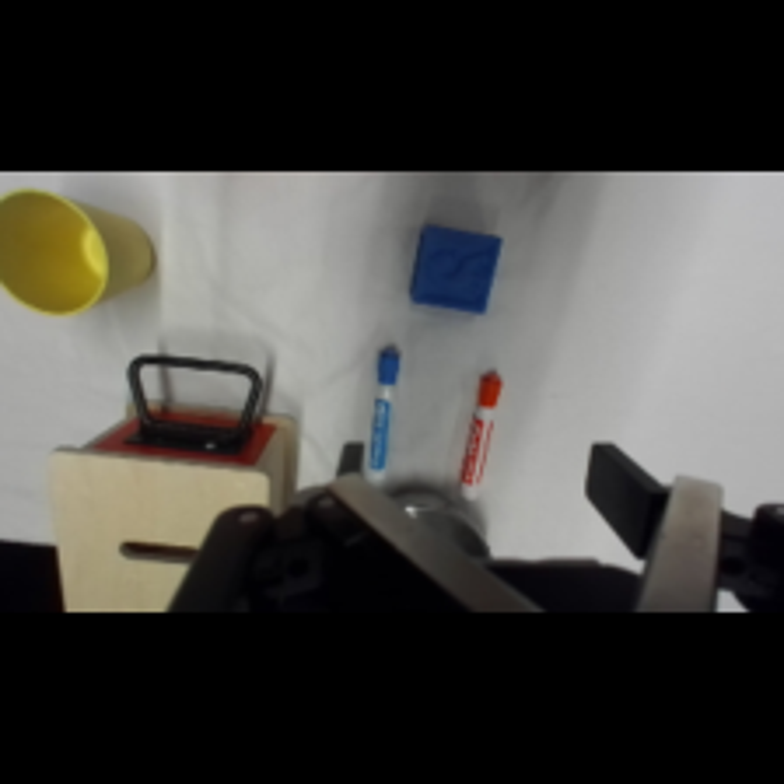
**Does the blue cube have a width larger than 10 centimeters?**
No.

